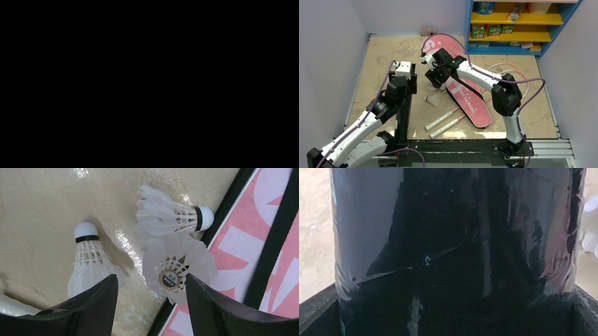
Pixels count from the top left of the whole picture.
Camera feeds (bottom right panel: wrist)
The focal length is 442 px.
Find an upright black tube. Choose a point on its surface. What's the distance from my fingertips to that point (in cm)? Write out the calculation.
Where the fingertips would meet: at (458, 290), depth ≈ 14.8 cm
Upright black tube: at (455, 169), depth ≈ 8.6 cm
Forward = object depth − fingertip depth = 8.6 − 14.8 = -6.2 cm
Right of the fingertips ≈ 0.3 cm
Down from the fingertips ≈ -3.4 cm
Distance = √(forward² + right² + down²) = √((-6.2)² + 0.3² + (-3.4)²) = 7.1 cm
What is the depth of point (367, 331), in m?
0.104
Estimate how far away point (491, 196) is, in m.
0.089
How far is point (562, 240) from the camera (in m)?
0.103
